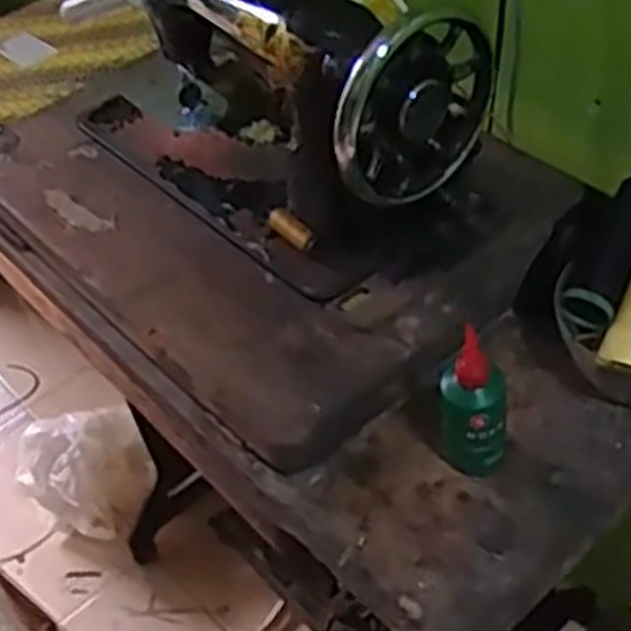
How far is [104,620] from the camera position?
1.493 m

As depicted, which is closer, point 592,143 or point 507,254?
point 507,254

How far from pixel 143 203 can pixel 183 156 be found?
0.067 meters

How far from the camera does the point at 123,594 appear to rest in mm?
1516

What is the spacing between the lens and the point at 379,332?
0.746m

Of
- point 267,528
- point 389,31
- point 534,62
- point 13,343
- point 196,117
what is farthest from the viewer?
point 13,343

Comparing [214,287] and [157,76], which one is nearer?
[214,287]

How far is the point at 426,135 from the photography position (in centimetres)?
69.7

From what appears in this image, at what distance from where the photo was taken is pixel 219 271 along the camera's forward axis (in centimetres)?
79.6

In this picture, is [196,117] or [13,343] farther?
[13,343]

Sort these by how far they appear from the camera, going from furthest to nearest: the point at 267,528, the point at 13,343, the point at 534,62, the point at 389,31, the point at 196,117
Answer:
1. the point at 13,343
2. the point at 196,117
3. the point at 534,62
4. the point at 267,528
5. the point at 389,31

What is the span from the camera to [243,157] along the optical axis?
0.901 metres

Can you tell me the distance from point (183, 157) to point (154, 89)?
11.8cm

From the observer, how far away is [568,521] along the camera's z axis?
25.01 inches

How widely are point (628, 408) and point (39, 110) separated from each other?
65.7 centimetres

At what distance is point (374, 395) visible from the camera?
71.3 centimetres

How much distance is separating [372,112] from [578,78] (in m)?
0.297

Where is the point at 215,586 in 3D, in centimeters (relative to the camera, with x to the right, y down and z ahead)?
(-14.6, 40.0, 148.6)

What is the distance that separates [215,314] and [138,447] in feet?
2.712

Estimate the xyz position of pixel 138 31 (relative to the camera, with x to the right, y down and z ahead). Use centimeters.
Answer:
(-19.3, -31.1, 110.3)

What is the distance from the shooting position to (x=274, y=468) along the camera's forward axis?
686 millimetres

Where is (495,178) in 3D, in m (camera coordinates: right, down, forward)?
(0.153, -0.116, 0.837)

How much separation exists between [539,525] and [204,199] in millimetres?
412
